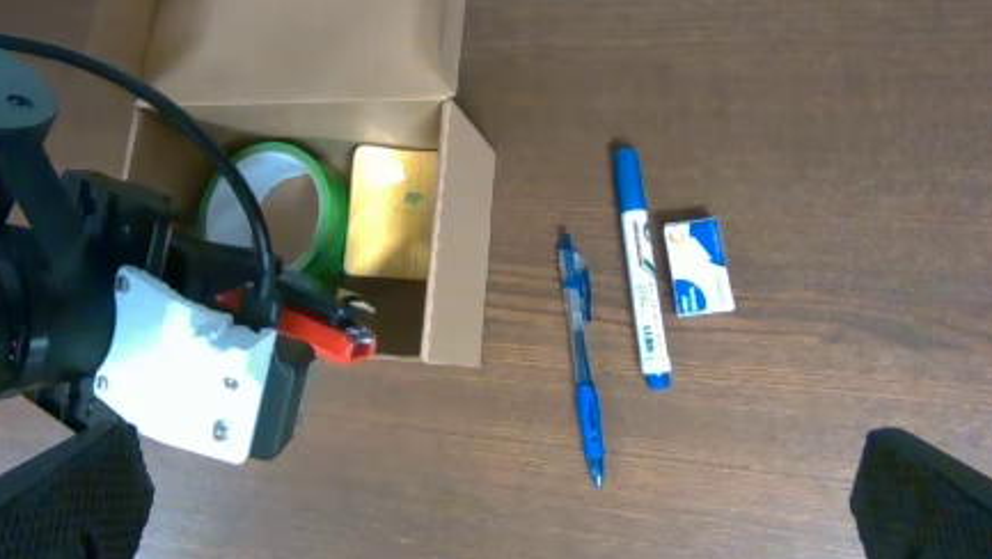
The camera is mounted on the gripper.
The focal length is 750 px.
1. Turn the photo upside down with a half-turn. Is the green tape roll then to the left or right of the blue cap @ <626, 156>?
right
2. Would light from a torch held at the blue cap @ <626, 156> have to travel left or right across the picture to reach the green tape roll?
left
